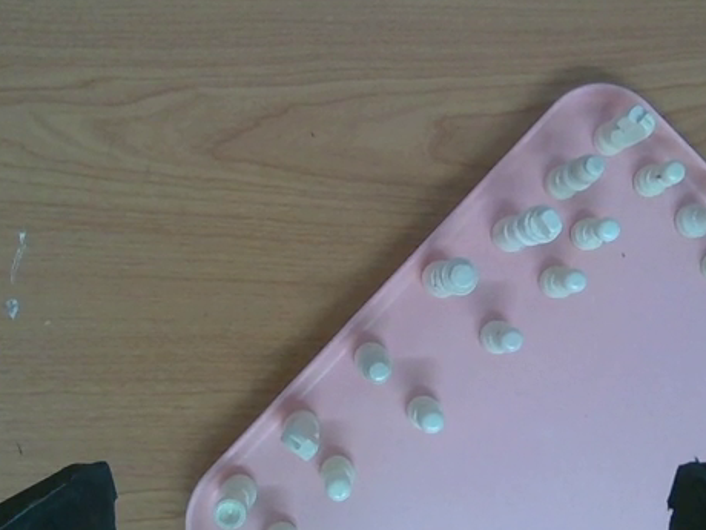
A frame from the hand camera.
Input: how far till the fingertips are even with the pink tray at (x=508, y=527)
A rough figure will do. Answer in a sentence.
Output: In the pointing direction, the distance still to close between the jaws and the pink tray at (x=508, y=527) is 14cm.
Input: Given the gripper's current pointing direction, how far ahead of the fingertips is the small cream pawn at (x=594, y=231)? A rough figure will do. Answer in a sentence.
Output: The approach depth from the fingertips to the small cream pawn at (x=594, y=231) is about 19cm.
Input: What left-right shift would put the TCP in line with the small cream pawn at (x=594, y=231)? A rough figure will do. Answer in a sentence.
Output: The side offset from the fingertips to the small cream pawn at (x=594, y=231) works out to 9cm to the right.
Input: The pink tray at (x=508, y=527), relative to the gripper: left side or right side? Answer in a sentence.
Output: In the photo, the pink tray at (x=508, y=527) is found to the right of the gripper.
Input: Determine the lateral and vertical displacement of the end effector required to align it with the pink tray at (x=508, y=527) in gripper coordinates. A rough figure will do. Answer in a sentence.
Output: In the gripper's frame, pointing the fingers straight at the pink tray at (x=508, y=527) calls for a shift of 6cm to the right and 16cm down.
